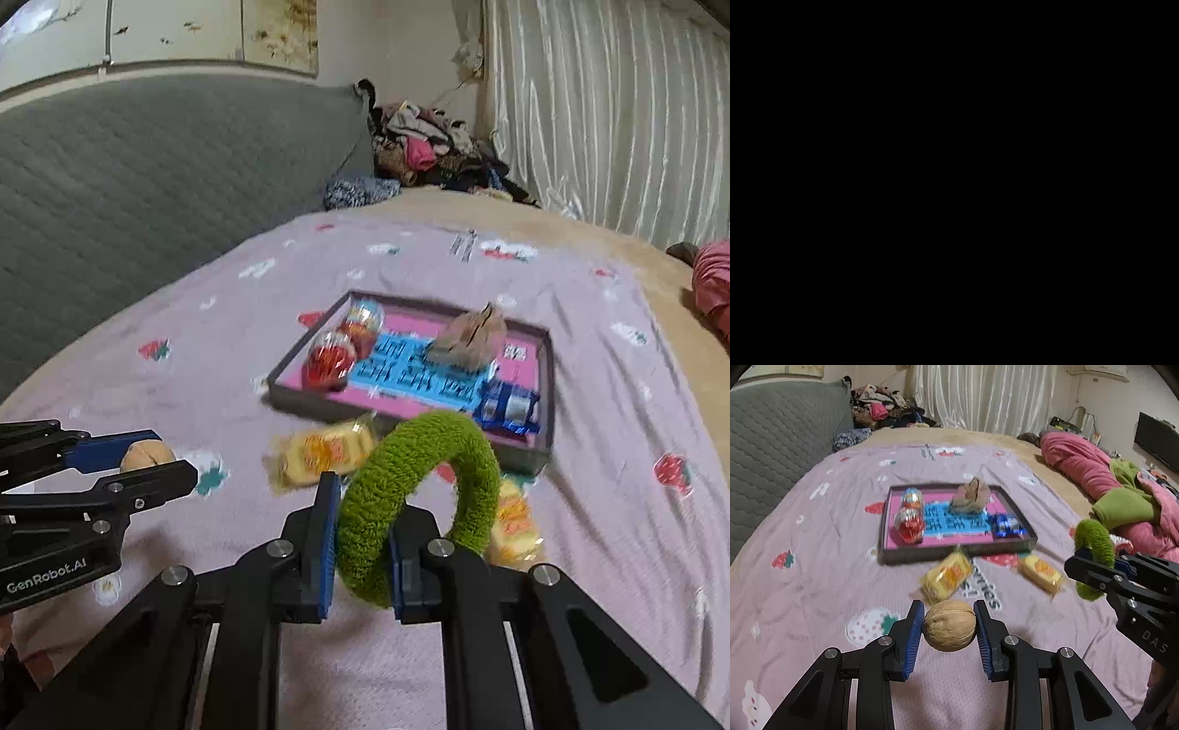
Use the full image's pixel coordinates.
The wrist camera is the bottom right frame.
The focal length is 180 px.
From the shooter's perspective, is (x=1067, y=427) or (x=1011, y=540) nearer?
(x=1011, y=540)

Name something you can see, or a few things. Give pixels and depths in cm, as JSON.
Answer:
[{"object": "tan walnut", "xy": [949, 629], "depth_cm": 9.4}, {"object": "blue wrapped candy", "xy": [1006, 526], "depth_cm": 37.8}, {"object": "dark tray", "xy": [890, 559], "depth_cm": 30.9}]

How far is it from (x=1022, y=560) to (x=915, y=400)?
8.273 ft

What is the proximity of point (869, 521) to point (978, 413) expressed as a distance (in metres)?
2.576

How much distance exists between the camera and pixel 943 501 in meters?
0.462

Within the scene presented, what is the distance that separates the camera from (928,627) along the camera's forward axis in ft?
0.323

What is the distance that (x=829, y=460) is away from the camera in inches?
25.27

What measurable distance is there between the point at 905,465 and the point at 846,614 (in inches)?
21.36

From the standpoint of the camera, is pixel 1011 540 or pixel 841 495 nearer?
pixel 1011 540

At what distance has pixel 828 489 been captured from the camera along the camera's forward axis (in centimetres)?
46.5

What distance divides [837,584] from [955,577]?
194 mm

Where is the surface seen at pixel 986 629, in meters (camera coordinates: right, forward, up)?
(0.016, 0.088, -0.042)

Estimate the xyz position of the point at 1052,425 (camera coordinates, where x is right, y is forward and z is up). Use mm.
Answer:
(1672, 2332, 2097)

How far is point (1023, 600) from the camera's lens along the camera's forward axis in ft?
0.891

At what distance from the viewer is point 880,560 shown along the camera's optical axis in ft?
1.022

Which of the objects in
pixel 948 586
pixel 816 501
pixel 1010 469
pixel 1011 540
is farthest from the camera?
pixel 1010 469

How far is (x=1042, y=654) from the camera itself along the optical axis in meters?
0.069

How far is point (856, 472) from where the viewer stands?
554 mm
